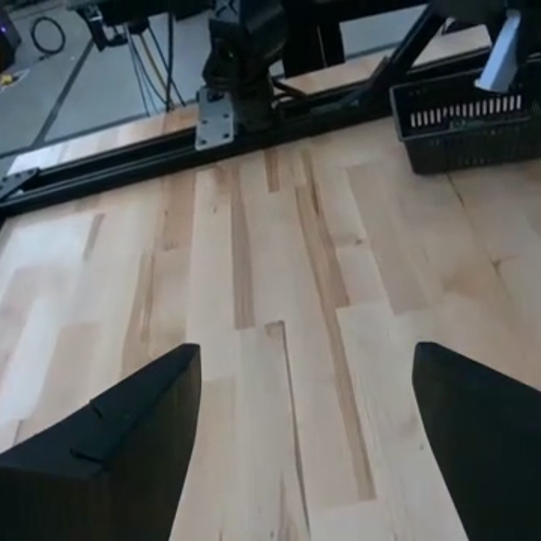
How much approach distance remains between the fingertips and the black basket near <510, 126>? 35.7 centimeters
For alignment with the black basket, what lateral step should the arm take? Right: 20.8 centimeters
In the camera on the hand, the black basket is how much up or down from the gripper center line? Up: 3.2 centimeters
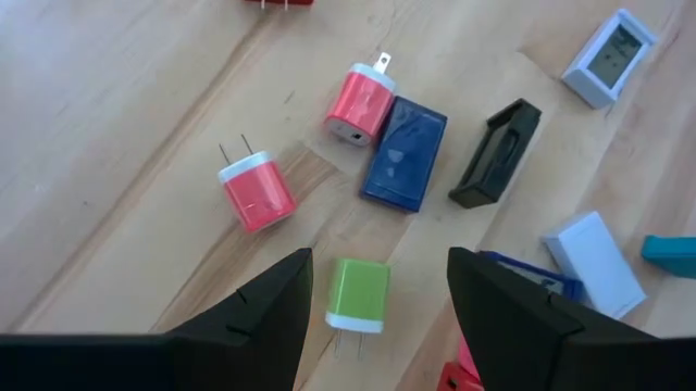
How much approach distance remains between the fingertips and the pink charger near <252, 179>? 6.7 centimeters
For alignment with the pink charger near <252, 179>, what lateral step should the arm take? Left: 5.8 centimeters
In the camera on the hand, the pink charger near <252, 179> is how much up or down from the gripper center line? Up: 0.6 centimeters
